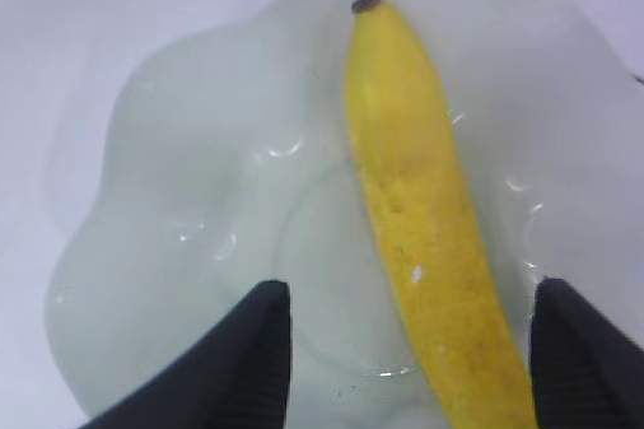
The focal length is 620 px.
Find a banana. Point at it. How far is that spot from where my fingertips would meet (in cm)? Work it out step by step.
Where the fingertips would meet: pixel (413, 324), depth ≈ 12.0 cm
Banana: pixel (410, 173), depth ≈ 21.4 cm
Forward = object depth - fingertip depth = 21.4 - 12.0 = 9.4 cm
Right of the fingertips ≈ 0.1 cm
Down from the fingertips ≈ -2.7 cm
Distance = sqrt(forward^2 + right^2 + down^2) = sqrt(9.4^2 + 0.1^2 + (-2.7)^2) = 9.8 cm
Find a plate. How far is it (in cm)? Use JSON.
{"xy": [229, 192], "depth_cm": 23.5}
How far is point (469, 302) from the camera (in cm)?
22.9
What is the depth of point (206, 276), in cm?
23.7
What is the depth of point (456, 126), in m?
0.25
